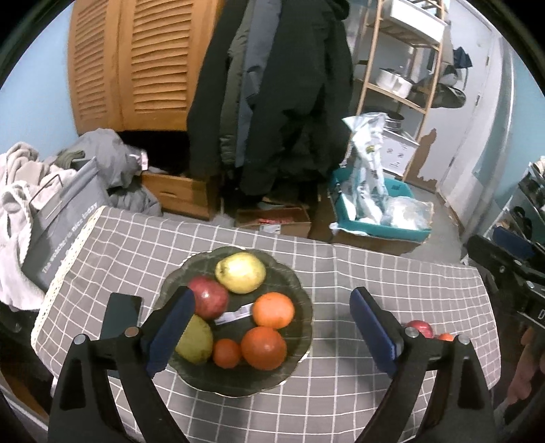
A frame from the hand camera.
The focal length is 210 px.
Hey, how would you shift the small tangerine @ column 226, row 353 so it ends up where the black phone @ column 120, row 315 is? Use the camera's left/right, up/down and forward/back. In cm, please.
20.1 cm left, 2.1 cm up and 2.5 cm forward
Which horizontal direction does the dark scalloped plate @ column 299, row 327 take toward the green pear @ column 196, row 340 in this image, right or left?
left
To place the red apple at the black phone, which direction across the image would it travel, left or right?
left
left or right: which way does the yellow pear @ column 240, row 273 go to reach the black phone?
left
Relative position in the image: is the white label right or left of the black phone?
right
